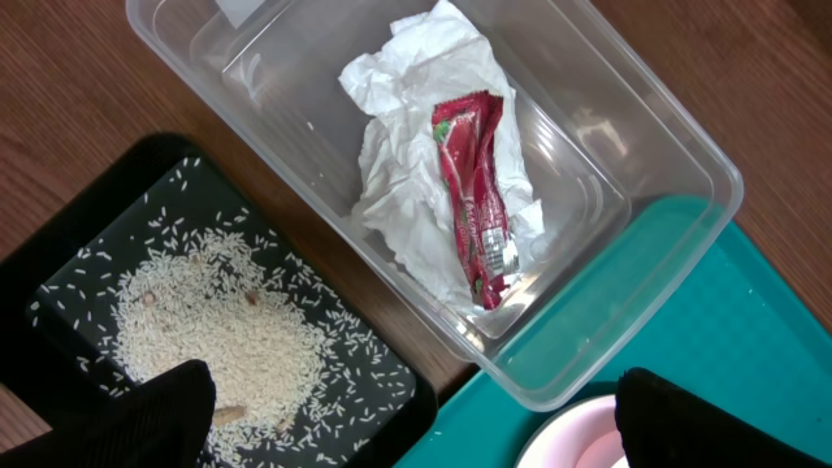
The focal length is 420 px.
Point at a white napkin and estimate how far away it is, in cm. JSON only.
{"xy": [434, 65], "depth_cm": 28.9}
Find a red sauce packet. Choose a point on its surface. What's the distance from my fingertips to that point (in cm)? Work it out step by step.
Where the fingertips would meet: at (413, 385), depth ≈ 9.5 cm
Red sauce packet: at (466, 117), depth ≈ 27.3 cm
Ahead = object depth - fingertip depth = 27.3 - 9.5 = 17.8 cm
Right of the fingertips ≈ 3.2 cm
Down from the fingertips ≈ -11.0 cm
Straight-line distance = sqrt(ahead^2 + right^2 + down^2) = sqrt(17.8^2 + 3.2^2 + (-11.0)^2) = 21.2 cm
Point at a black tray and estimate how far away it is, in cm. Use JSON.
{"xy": [76, 324], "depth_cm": 29.7}
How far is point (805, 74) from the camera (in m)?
0.368
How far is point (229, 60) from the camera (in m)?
0.306
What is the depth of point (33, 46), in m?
0.297
